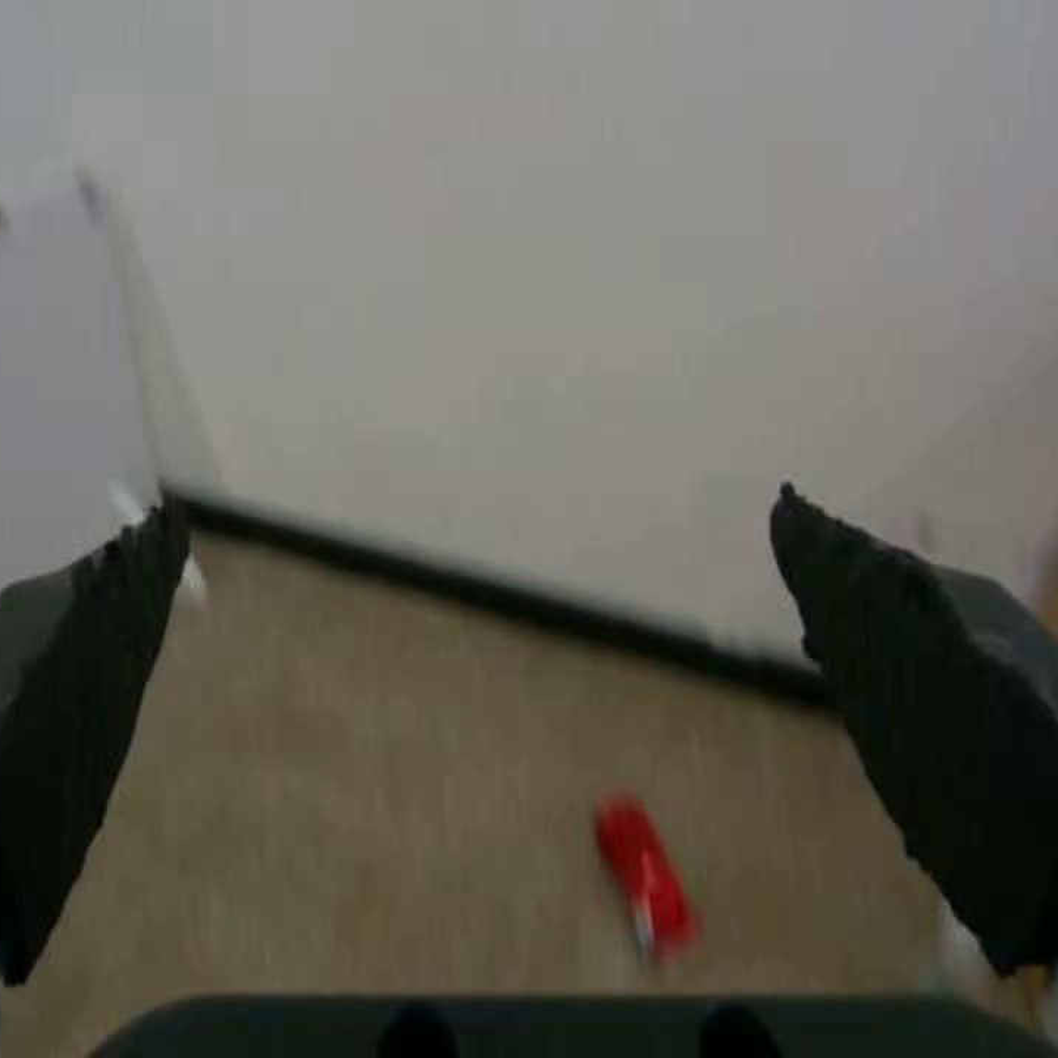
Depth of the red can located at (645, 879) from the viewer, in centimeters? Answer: roughly 65 cm
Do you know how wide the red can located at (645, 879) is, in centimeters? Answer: roughly 6 cm
